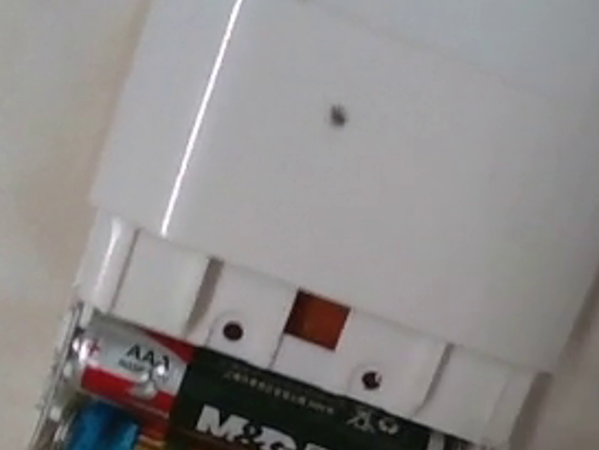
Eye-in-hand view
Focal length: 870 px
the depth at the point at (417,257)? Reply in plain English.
3.4 inches from the camera.

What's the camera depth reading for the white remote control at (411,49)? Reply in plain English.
3.4 inches, roughly.

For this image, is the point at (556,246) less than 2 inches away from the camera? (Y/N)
N

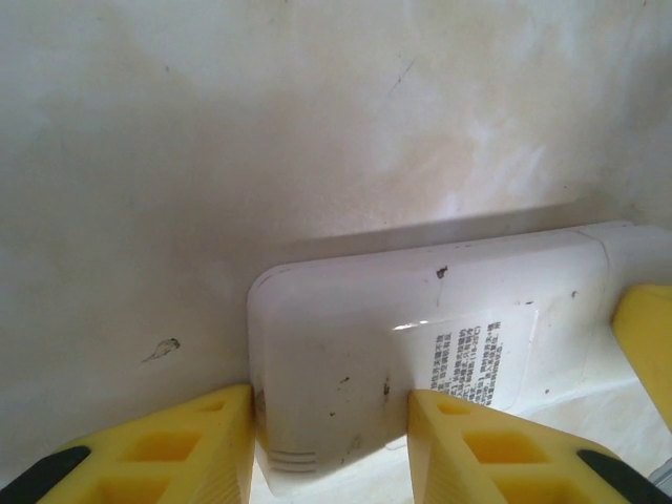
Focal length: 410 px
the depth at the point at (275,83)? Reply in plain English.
3.0 inches from the camera.

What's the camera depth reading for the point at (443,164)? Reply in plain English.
3.8 inches, roughly.

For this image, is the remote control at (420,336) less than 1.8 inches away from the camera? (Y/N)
N

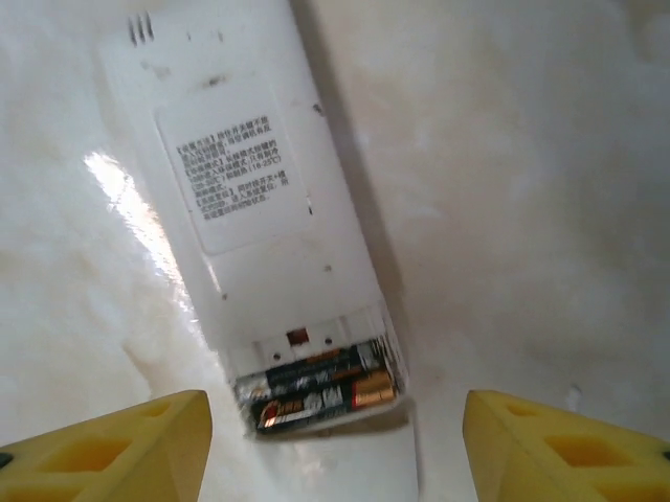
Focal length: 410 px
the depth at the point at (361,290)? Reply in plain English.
4.4 inches from the camera.

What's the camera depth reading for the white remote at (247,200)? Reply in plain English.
4.3 inches, roughly.

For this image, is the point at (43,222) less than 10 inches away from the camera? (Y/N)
Y

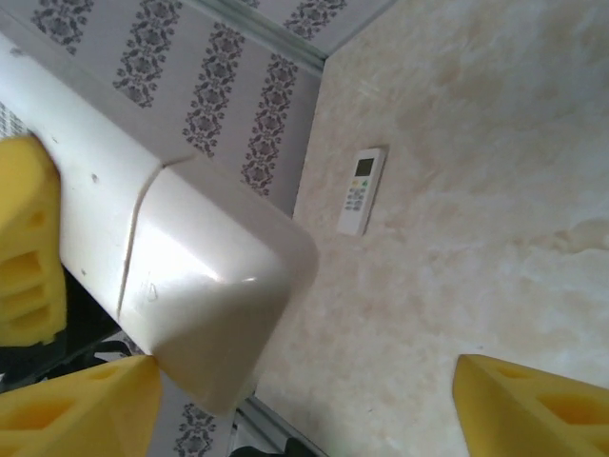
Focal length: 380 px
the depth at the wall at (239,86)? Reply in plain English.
30.8 inches from the camera.

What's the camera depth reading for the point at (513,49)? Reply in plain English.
15.6 inches, roughly.

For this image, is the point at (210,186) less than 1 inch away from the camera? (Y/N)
N

